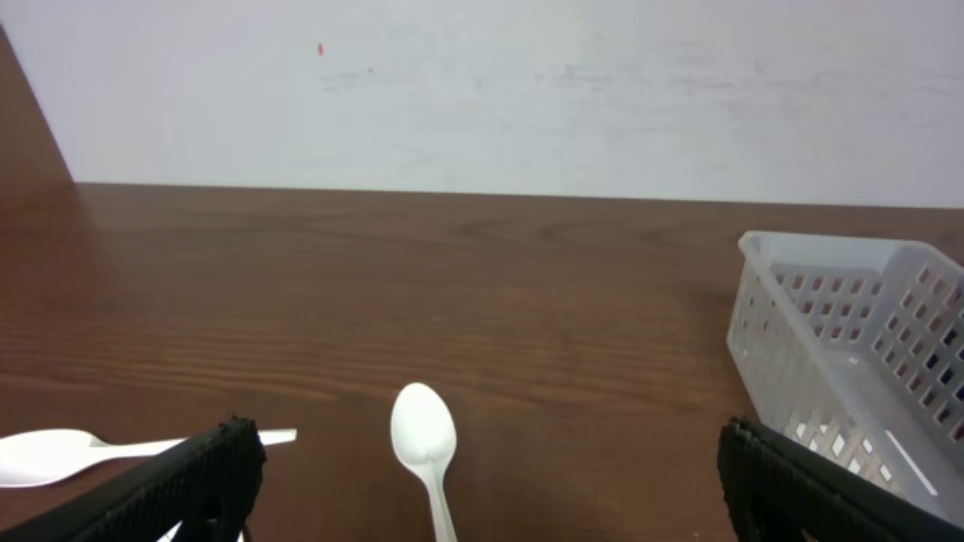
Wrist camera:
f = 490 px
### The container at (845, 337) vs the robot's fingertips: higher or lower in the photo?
In the photo, the container at (845, 337) appears higher than the robot's fingertips.

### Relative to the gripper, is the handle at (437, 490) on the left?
Yep

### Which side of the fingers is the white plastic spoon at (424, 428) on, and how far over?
3.7 cm to the left.

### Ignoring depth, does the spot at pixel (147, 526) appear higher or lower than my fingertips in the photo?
The spot at pixel (147, 526) is lower in the photo.

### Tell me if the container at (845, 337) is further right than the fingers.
Yep

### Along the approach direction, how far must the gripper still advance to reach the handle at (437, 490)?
About 11.3 cm.

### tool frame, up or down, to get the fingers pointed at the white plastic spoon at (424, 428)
It's down.

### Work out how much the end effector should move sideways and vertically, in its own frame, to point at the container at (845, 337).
It's 26.1 cm to the right and 12.6 cm down in the gripper's frame.

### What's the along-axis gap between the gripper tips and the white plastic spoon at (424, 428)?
14.9 cm more.

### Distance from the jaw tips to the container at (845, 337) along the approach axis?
The container at (845, 337): 22.6 cm.

